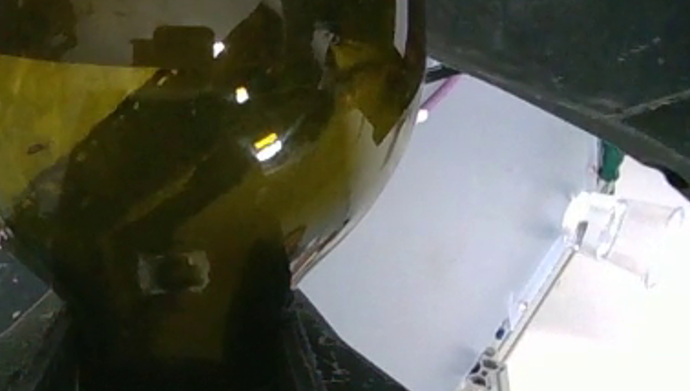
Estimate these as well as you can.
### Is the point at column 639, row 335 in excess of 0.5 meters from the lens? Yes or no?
Yes.

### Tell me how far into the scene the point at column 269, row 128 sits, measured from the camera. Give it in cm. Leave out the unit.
8.8

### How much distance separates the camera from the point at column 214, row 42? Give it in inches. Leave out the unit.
3.3

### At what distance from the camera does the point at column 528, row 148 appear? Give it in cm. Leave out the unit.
72.4

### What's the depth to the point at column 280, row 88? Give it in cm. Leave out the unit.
8.7

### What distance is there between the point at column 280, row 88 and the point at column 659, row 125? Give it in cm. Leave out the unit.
9.4

